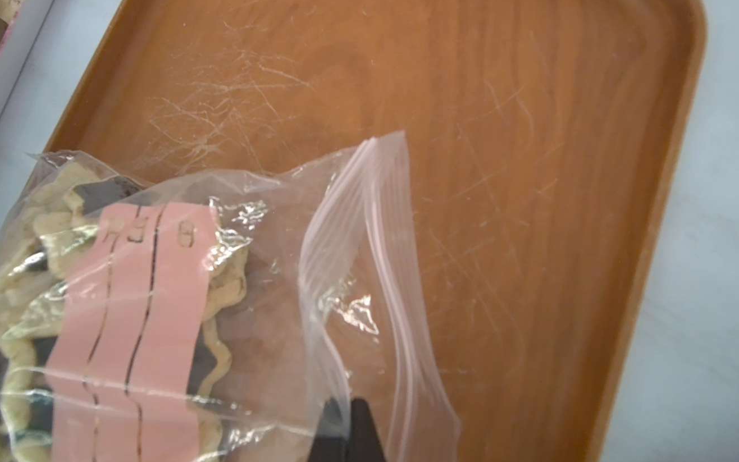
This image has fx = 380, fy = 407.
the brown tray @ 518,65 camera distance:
13.6cm.
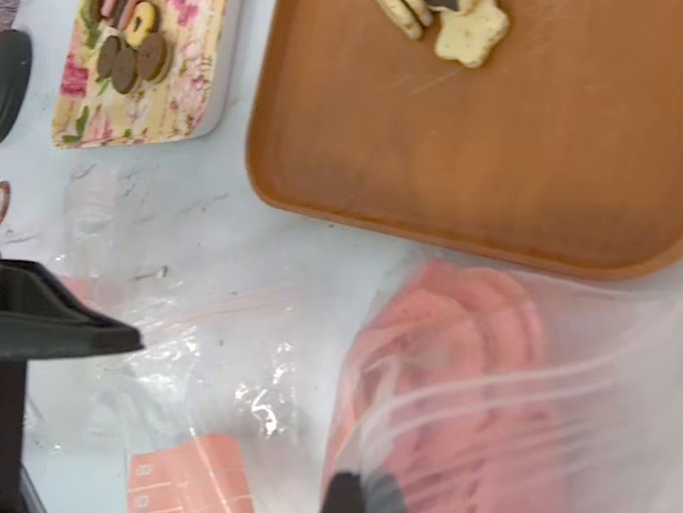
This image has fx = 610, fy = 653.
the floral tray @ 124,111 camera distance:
43.4cm.
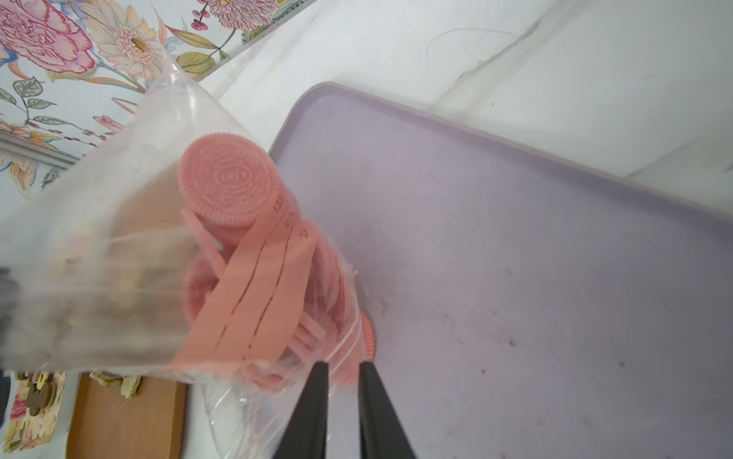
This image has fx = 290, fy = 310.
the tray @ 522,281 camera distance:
14.5cm.
